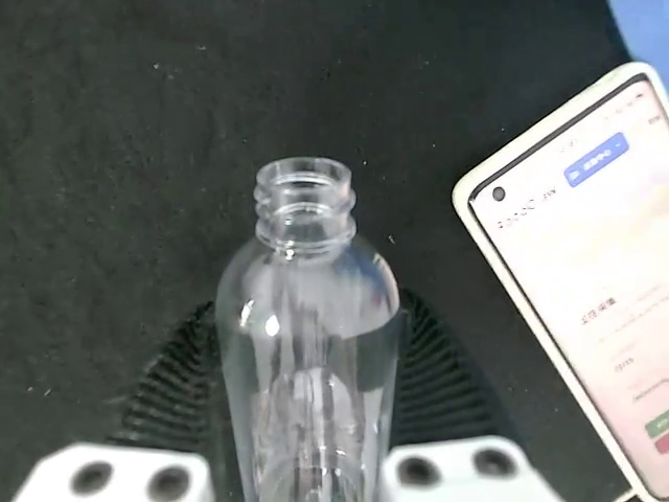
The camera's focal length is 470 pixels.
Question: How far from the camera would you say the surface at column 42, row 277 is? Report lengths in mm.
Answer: 160 mm.

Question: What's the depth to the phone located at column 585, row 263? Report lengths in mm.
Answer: 166 mm.

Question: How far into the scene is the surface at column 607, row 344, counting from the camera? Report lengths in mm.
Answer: 174 mm.

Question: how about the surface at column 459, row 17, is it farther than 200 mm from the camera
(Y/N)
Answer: N.

